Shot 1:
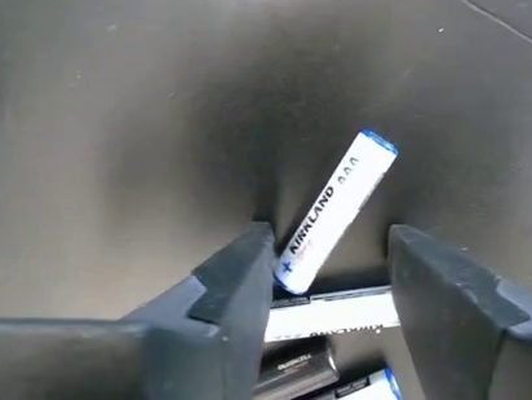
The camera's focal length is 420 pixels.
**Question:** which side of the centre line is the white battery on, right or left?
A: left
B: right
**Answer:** B

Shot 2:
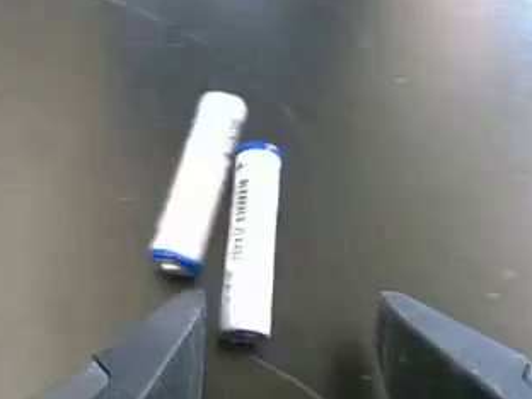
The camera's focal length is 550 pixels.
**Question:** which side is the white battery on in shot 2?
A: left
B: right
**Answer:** A

